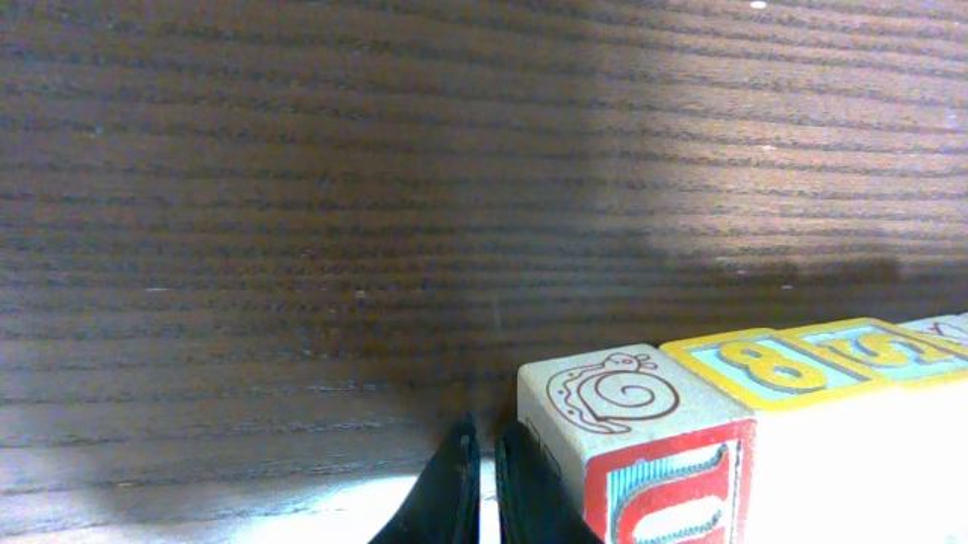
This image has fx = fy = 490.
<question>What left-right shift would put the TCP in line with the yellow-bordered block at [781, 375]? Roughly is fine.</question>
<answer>0.05 m to the right to line up with the yellow-bordered block at [781, 375].</answer>
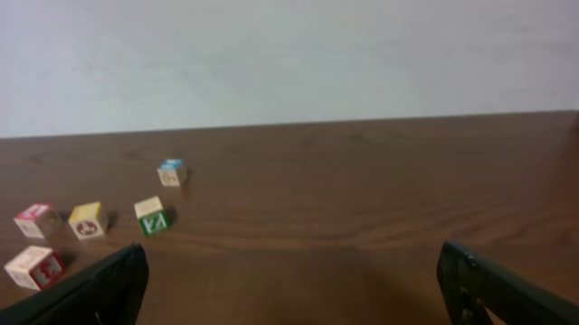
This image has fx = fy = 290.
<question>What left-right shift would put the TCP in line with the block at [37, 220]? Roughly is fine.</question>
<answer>0.31 m to the left to line up with the block at [37, 220].</answer>
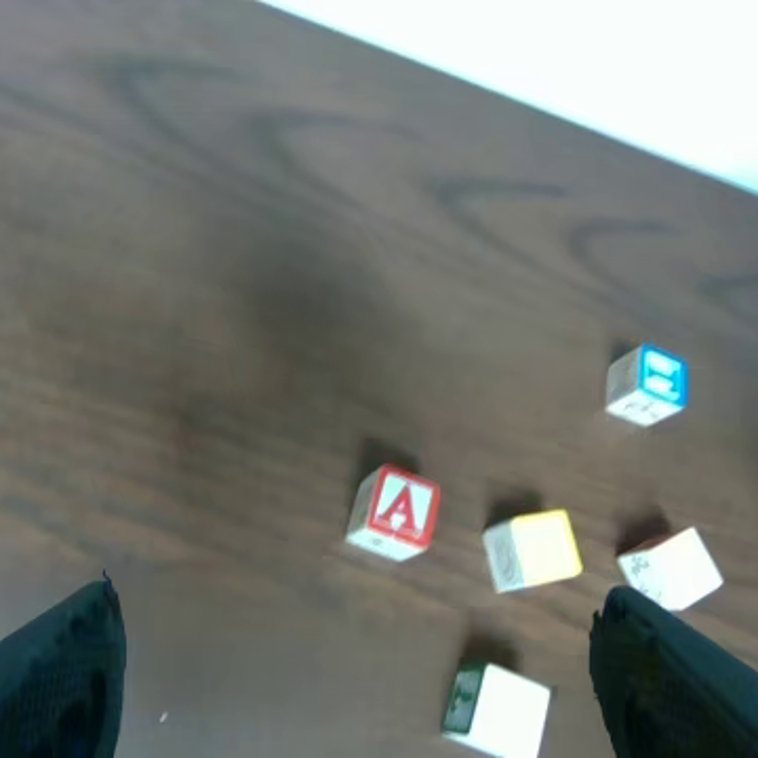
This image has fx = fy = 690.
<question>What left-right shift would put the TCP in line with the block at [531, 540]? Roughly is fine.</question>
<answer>0.08 m to the right to line up with the block at [531, 540].</answer>
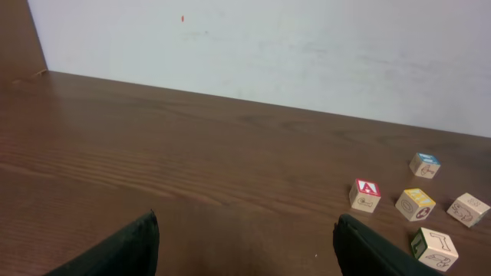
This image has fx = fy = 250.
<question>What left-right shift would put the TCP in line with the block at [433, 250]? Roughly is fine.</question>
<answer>0.20 m to the right to line up with the block at [433, 250].</answer>
